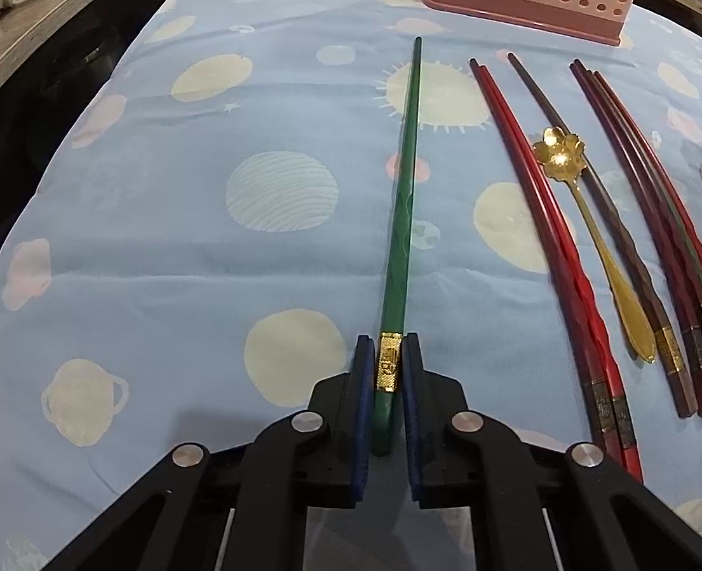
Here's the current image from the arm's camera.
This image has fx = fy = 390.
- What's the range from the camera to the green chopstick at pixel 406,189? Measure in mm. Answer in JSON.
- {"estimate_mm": 159}
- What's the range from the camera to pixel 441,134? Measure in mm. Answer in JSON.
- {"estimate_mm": 177}
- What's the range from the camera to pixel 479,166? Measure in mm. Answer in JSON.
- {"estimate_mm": 167}
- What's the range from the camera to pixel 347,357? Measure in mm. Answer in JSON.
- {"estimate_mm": 128}
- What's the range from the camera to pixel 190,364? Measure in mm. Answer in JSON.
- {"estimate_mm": 127}
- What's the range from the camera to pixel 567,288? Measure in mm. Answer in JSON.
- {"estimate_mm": 134}
